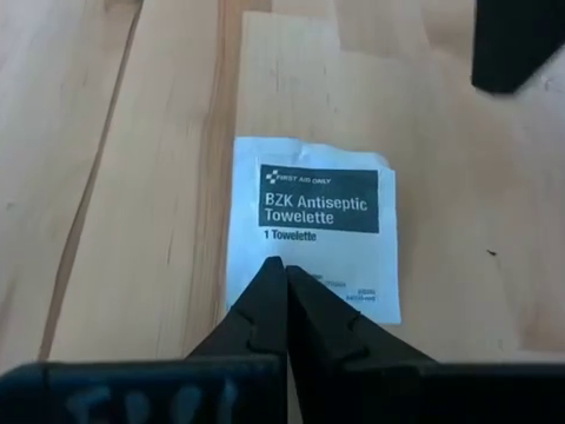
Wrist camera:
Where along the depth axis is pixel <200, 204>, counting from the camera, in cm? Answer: About 13.6 centimetres
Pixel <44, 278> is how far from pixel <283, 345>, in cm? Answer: About 9.2 centimetres
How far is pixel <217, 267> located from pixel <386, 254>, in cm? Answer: About 5.4 centimetres
